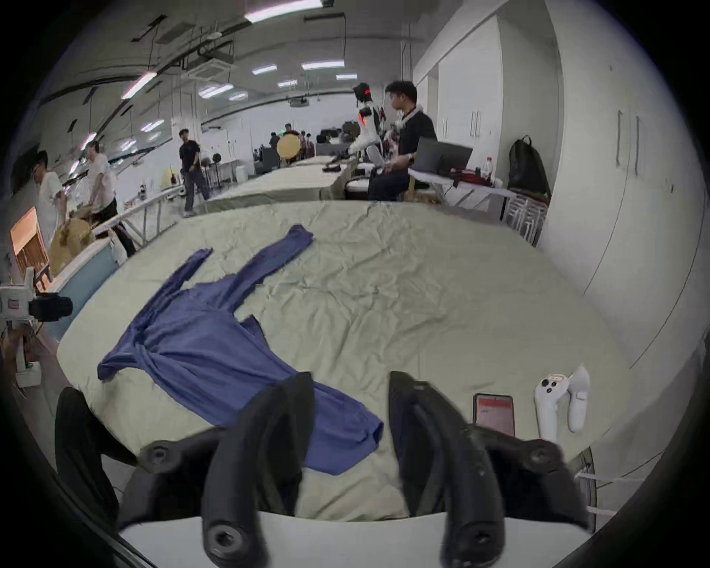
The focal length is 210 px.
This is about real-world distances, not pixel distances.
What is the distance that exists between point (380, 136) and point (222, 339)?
7.905 feet

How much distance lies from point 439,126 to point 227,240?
3.203 metres

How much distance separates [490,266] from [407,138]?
4.326ft

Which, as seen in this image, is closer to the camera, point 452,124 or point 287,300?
point 287,300

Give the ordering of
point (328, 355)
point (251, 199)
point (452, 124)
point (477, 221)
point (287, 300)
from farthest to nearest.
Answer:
point (452, 124), point (251, 199), point (477, 221), point (287, 300), point (328, 355)

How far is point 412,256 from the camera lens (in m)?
0.593

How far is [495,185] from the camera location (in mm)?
923

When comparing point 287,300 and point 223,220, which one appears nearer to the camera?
point 287,300

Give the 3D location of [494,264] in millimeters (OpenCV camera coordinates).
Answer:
(443, -64, 572)

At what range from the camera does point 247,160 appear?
18.753 ft

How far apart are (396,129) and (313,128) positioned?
6093mm

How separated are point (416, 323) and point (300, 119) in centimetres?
778.5

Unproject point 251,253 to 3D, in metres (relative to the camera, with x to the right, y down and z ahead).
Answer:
(-0.335, -0.099, 0.617)

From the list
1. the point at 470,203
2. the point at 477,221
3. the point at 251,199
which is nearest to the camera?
the point at 477,221

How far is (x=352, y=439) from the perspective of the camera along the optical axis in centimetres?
23.0

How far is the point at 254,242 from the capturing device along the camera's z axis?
0.680m

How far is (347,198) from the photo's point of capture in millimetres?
2290

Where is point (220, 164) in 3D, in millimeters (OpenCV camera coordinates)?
(-4243, -3779, 5017)

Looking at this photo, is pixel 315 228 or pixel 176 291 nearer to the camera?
pixel 176 291

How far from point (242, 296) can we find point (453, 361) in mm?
470

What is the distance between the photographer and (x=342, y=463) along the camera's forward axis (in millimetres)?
204

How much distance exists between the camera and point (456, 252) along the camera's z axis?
2.040 ft

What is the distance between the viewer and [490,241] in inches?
27.78
